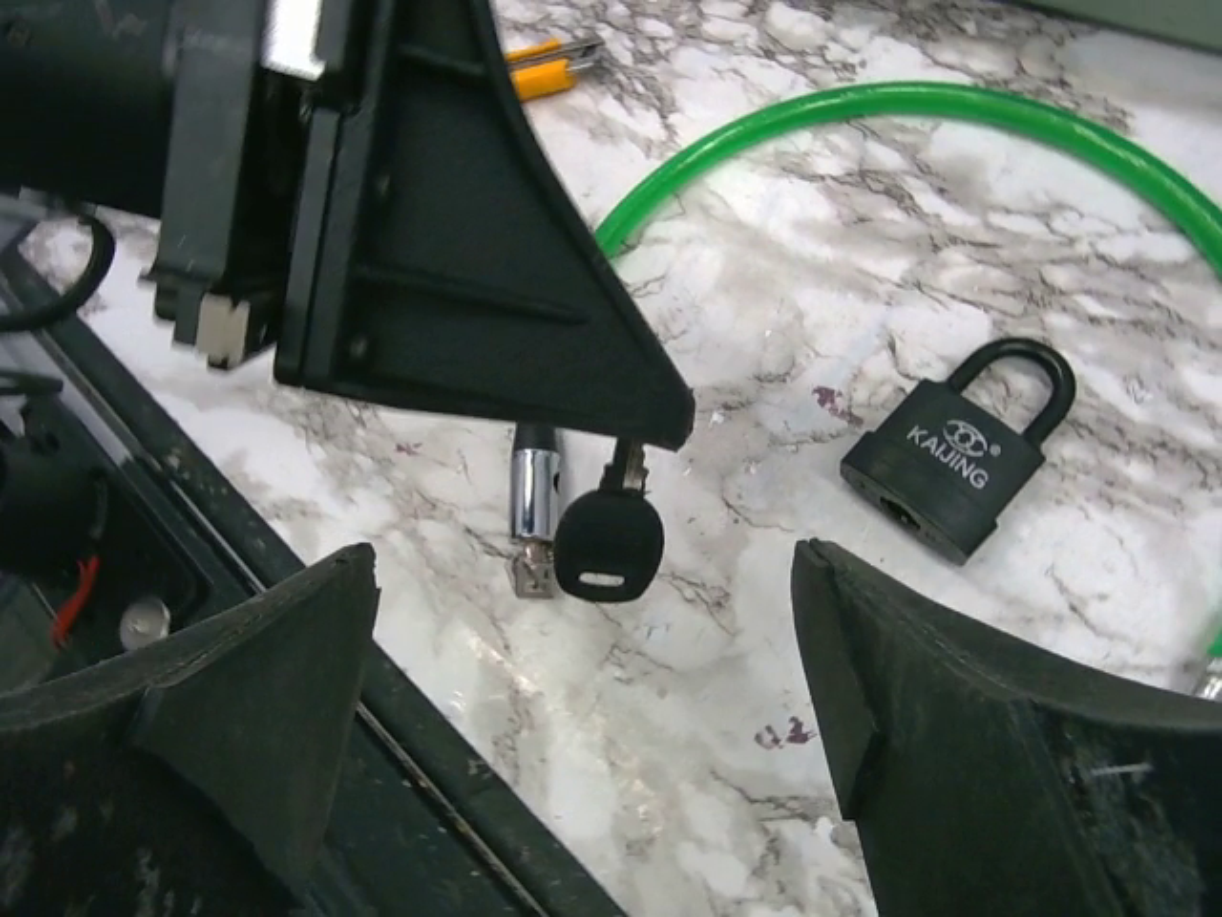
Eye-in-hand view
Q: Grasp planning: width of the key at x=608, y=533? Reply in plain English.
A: The true width of the key at x=608, y=533 is 2.4 cm.
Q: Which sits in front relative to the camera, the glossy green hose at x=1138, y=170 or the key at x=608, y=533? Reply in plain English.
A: Between the glossy green hose at x=1138, y=170 and the key at x=608, y=533, the one that comes first in depth is the key.
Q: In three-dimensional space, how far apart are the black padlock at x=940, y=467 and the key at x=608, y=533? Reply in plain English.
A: Going straight from the black padlock at x=940, y=467 to the key at x=608, y=533 covers 14.9 cm.
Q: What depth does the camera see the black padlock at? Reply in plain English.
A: The camera sees the black padlock at a depth of 26.8 cm.
